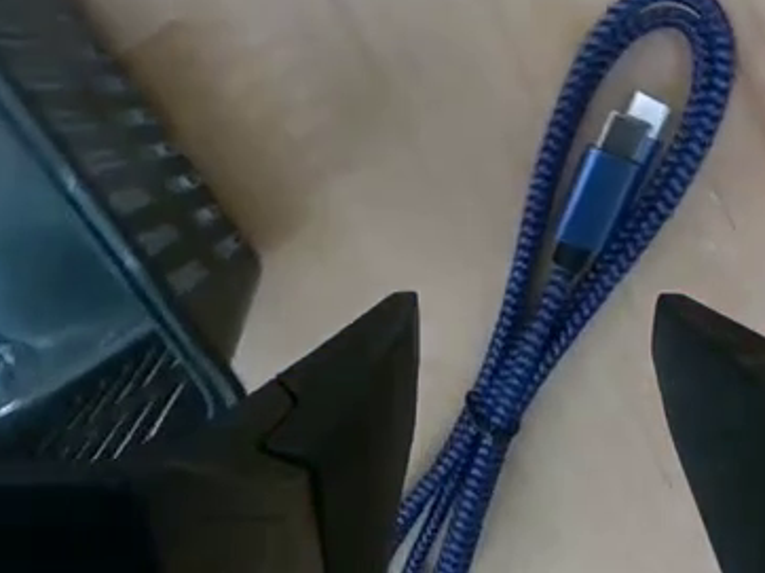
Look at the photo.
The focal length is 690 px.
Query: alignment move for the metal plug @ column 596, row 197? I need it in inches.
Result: 0.5 in right and 0.5 in up
